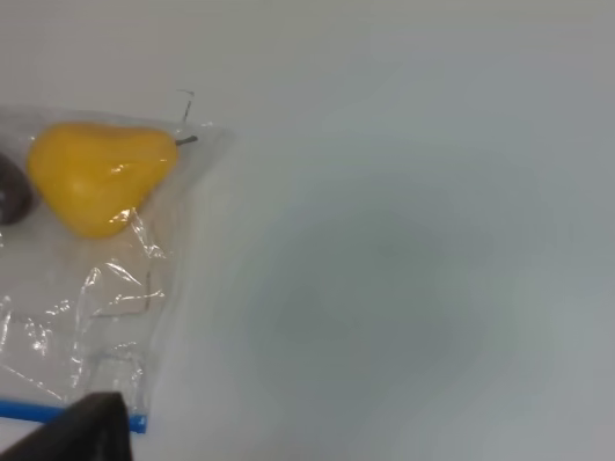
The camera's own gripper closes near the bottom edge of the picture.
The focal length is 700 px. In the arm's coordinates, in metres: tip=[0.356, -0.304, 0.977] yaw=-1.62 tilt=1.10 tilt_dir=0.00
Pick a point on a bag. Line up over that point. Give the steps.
Bag: pixel (94, 316)
Where the gripper would land: below the image
Error right in the image ≈ -0.207 m
Error up in the image ≈ 0.217 m
Image right, in the arm's axes = (cos(yaw), sin(yaw)) = (cos(-1.62), sin(-1.62)) = (-0.049, -0.999)
Image up, in the arm's axes = (-sin(yaw), cos(yaw)) = (0.999, -0.049)
Move = error right * image right + error up * image up = -0.207 * (-0.049, -0.999) + 0.217 * (0.999, -0.049) = (0.227, 0.196) m
New position = tip + move = (0.356, -0.304) + (0.227, 0.196) = (0.583, -0.108) m
Distance to move = sqrt(0.227^2 + 0.196^2) = 0.300 m
Lined up already (within 0.02 m)? 0.300 >= 0.02, so no
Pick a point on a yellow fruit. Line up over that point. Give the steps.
Yellow fruit: pixel (99, 172)
Where the gripper would land: below the image
Error right in the image ≈ -0.200 m
Error up in the image ≈ 0.295 m
Image right, in the arm's axes = (cos(yaw), sin(yaw)) = (cos(-1.62), sin(-1.62)) = (-0.049, -0.999)
Image up, in the arm's axes = (-sin(yaw), cos(yaw)) = (0.999, -0.049)
Move = error right * image right + error up * image up = -0.200 * (-0.049, -0.999) + 0.295 * (0.999, -0.049) = (0.305, 0.185) m
New position = tip + move = (0.356, -0.304) + (0.305, 0.185) = (0.661, -0.119) m
Distance to move = sqrt(0.305^2 + 0.185^2) = 0.357 m
Lined up already (within 0.02 m)? 0.357 >= 0.02, so no
